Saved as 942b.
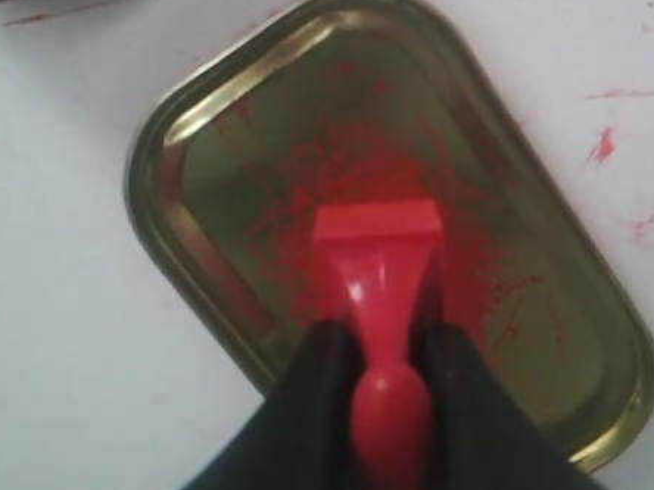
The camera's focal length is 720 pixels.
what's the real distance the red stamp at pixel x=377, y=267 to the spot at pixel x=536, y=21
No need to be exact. 9 cm
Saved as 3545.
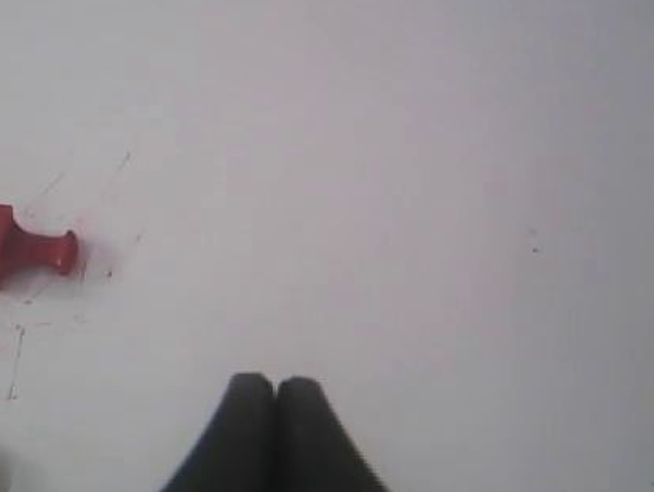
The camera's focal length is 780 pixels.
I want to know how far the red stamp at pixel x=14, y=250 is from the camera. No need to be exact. 39 cm
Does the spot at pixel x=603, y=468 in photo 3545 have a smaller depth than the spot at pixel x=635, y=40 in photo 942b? No
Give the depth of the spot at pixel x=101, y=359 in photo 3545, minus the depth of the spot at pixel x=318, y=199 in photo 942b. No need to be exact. 19 cm
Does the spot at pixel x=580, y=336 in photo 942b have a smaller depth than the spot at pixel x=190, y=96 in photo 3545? Yes
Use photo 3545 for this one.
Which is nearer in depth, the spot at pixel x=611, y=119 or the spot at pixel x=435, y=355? The spot at pixel x=435, y=355
